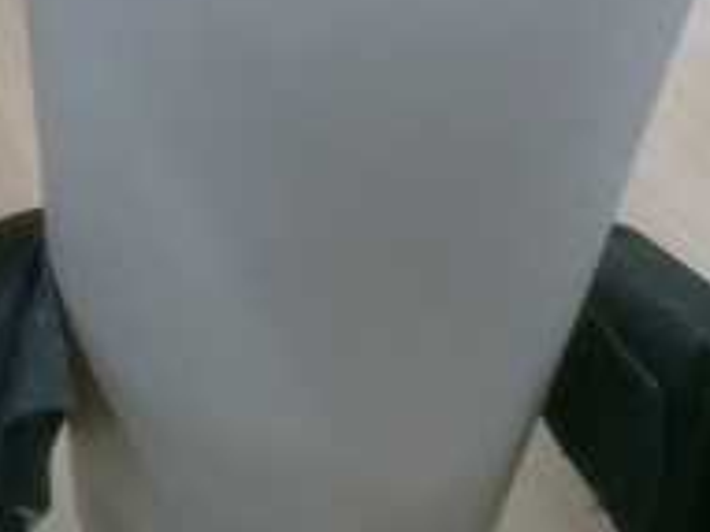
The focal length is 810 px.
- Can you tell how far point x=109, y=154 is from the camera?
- Approx. 2.4 inches.
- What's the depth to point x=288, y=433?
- Approx. 2.8 inches.
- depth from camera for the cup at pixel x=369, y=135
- Approx. 2.2 inches.
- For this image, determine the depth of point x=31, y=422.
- Approx. 2.7 inches.
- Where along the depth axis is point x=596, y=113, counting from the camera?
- Approx. 2.5 inches.
